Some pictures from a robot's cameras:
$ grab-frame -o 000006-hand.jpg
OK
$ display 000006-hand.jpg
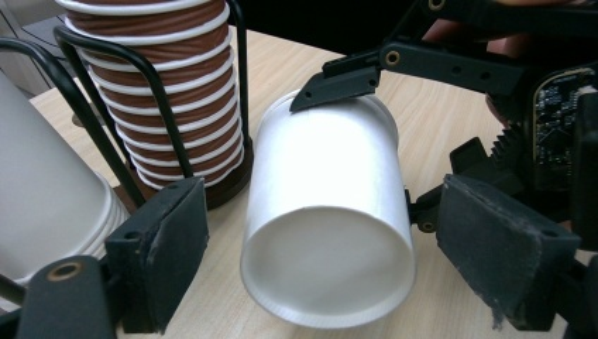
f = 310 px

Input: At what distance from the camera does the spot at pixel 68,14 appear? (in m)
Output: 0.151
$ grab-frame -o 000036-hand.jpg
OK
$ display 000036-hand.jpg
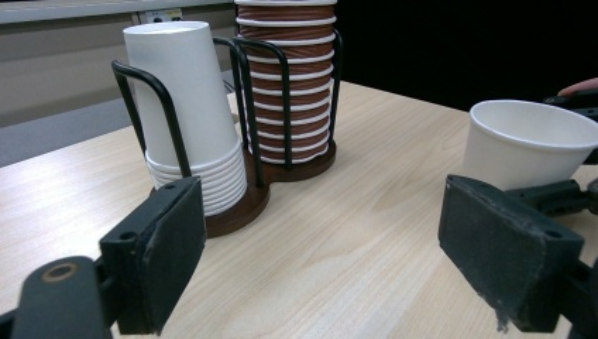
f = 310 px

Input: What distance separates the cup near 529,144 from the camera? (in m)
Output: 0.177
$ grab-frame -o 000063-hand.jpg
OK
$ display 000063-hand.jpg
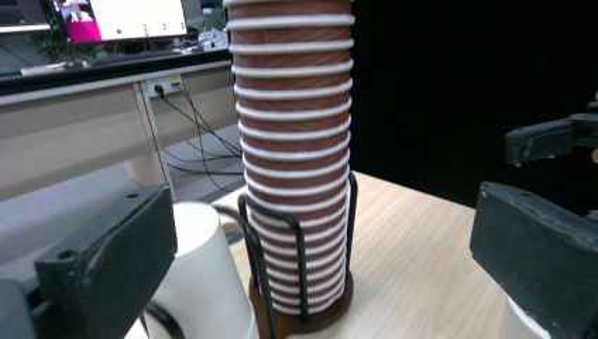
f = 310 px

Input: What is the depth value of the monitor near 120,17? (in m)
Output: 1.532
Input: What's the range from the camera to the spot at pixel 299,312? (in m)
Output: 0.273
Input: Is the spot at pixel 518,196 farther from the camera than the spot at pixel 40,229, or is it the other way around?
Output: spot at pixel 40,229
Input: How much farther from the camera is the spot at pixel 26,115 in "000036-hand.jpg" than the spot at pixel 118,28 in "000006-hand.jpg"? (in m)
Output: 1.086
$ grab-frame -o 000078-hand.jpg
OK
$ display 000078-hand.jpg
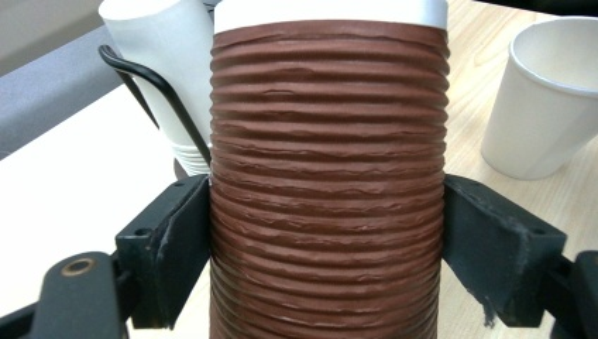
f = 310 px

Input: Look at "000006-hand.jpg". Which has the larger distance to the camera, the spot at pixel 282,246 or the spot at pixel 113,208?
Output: spot at pixel 113,208
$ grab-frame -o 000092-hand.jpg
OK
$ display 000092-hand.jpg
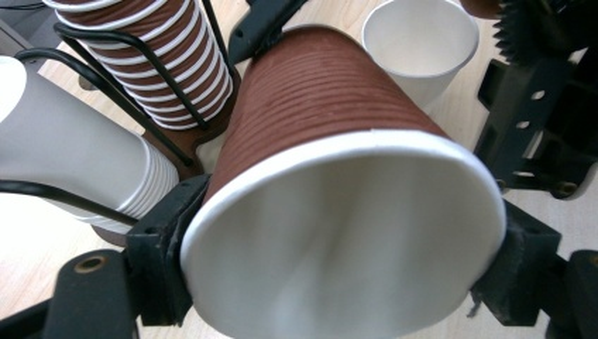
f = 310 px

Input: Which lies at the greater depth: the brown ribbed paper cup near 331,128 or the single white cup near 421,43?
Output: single white cup
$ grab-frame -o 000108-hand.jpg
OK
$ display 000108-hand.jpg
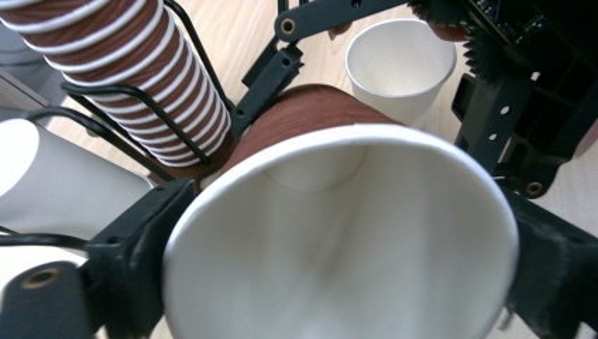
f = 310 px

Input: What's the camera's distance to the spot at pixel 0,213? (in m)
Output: 0.155
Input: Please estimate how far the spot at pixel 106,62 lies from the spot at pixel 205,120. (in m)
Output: 0.092
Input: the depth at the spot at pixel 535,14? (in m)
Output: 0.088
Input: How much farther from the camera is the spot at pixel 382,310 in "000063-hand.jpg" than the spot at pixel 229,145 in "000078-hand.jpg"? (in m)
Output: 0.220
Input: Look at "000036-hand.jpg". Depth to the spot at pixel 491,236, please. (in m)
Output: 0.073
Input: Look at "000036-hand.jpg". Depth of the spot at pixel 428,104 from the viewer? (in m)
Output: 0.458
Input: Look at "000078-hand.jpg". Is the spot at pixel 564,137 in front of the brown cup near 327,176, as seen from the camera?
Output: No.
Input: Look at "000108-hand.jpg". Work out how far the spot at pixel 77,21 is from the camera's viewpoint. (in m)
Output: 0.168
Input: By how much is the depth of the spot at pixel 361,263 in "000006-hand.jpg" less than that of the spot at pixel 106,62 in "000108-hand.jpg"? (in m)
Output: 0.106
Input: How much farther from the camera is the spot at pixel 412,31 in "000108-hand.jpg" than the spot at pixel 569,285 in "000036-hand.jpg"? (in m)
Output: 0.163
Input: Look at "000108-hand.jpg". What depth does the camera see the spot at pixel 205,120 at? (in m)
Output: 0.271
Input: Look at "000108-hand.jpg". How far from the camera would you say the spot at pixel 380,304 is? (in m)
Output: 0.084
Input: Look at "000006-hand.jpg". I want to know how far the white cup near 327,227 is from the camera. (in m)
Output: 0.079
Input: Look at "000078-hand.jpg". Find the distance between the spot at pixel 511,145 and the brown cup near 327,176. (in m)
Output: 0.204
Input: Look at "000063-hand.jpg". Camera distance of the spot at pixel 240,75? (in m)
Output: 0.204
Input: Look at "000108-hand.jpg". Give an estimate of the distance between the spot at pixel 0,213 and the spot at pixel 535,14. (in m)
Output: 0.240
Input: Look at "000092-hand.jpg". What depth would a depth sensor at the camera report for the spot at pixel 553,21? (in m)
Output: 0.089
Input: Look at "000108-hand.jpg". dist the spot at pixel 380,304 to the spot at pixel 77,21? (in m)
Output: 0.206
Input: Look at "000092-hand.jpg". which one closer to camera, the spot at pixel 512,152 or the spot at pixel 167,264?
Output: spot at pixel 167,264
